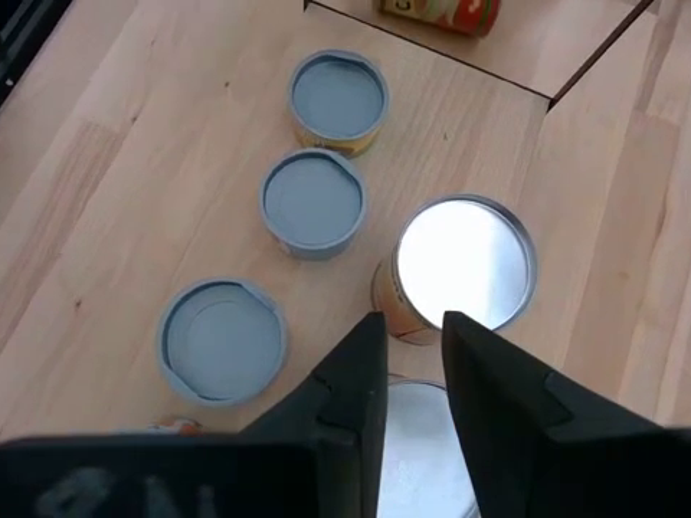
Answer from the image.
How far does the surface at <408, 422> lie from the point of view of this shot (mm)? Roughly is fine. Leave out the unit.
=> 198
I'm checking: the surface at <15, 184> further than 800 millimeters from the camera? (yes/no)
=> No.
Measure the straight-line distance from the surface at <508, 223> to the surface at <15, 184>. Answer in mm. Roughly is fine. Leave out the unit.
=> 351
